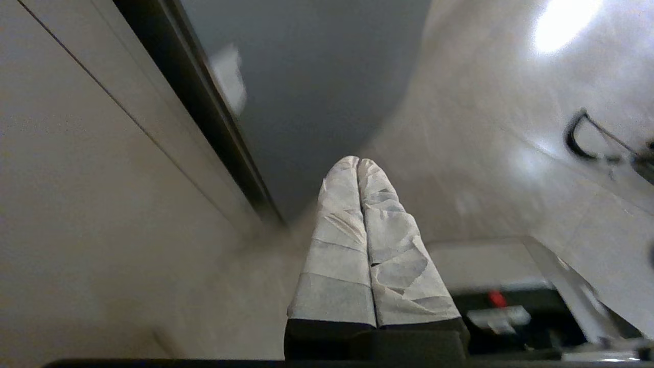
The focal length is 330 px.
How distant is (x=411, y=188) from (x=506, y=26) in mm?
819

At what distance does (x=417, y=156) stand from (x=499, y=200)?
275 millimetres

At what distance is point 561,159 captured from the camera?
1.044 meters

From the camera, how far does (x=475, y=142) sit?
106.9cm

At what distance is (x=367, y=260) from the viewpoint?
8.8 centimetres

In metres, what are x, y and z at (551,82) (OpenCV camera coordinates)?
(0.799, -0.380, 1.174)

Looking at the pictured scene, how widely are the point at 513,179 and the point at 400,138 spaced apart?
36.6cm

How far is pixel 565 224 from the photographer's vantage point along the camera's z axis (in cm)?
95.6

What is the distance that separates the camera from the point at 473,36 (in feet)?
4.122

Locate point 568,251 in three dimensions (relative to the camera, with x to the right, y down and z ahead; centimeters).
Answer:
(67.6, 17.6, 92.3)

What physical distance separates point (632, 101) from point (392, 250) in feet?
4.940

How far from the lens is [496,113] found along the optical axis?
1116 mm

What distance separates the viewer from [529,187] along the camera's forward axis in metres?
1.003

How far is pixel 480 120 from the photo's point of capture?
3.630 feet

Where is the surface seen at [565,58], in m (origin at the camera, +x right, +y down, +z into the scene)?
(0.883, -0.482, 1.219)

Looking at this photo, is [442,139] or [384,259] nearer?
[384,259]

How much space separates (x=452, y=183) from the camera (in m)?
1.011

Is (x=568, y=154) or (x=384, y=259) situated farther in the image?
(x=568, y=154)

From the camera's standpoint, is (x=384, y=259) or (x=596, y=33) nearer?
(x=384, y=259)

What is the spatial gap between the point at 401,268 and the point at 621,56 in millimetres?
1644

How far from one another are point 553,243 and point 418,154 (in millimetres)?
457
